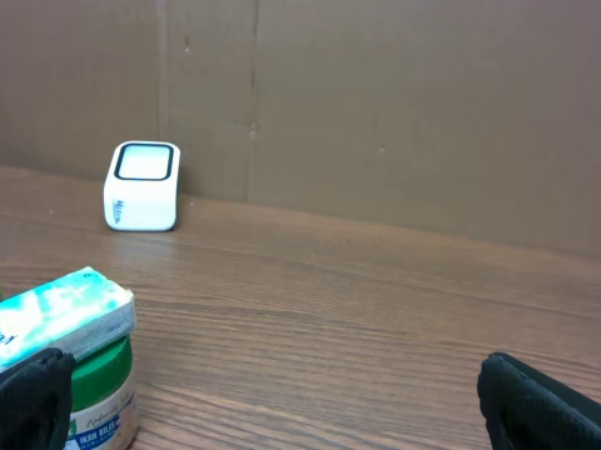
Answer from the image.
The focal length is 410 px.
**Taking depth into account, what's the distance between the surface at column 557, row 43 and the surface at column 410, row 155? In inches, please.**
The distance is about 9 in.

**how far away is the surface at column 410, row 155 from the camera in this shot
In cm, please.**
About 58 cm from the camera.

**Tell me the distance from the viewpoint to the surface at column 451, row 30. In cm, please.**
Roughly 52 cm.

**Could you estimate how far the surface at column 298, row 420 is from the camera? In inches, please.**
I'd estimate 12 in.

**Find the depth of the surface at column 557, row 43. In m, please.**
Close to 0.50 m.

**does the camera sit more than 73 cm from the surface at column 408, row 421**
No

